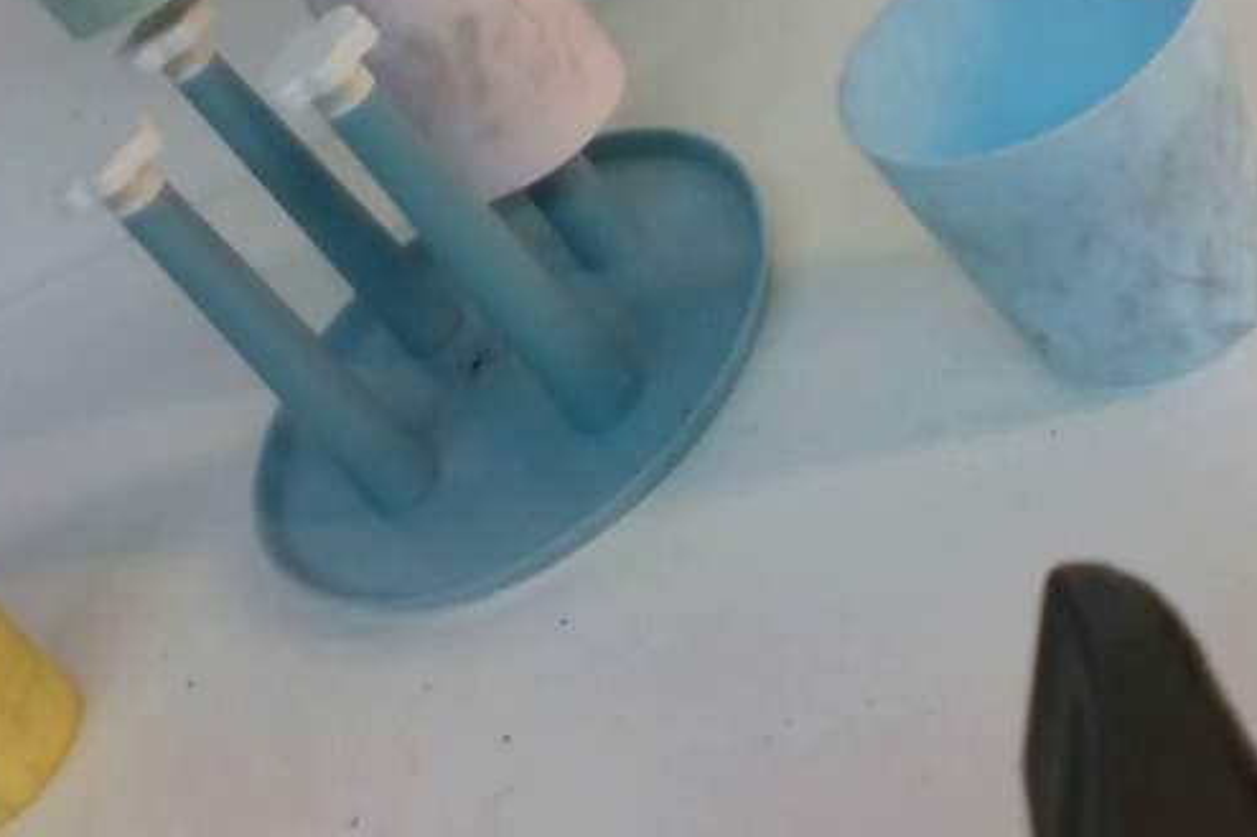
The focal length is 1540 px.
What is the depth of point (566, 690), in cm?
39.1
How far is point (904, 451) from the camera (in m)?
0.384
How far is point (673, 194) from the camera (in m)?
0.510
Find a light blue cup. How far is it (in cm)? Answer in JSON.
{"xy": [1041, 92], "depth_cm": 37.6}
